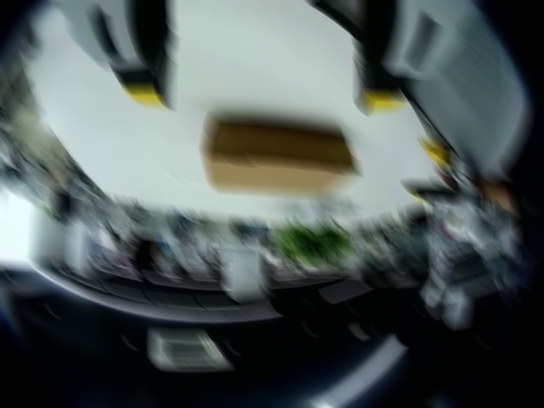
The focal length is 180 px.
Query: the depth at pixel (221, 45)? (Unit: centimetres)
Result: 17.8 cm
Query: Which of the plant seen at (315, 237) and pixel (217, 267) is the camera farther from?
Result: pixel (217, 267)
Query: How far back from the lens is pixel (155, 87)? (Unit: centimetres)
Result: 7.3 cm
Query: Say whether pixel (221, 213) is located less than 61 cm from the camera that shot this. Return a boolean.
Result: false
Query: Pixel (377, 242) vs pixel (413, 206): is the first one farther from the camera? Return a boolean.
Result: true
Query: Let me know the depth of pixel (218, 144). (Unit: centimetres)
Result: 29.9 cm
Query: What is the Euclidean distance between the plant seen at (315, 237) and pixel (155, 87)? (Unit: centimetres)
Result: 83.1 cm
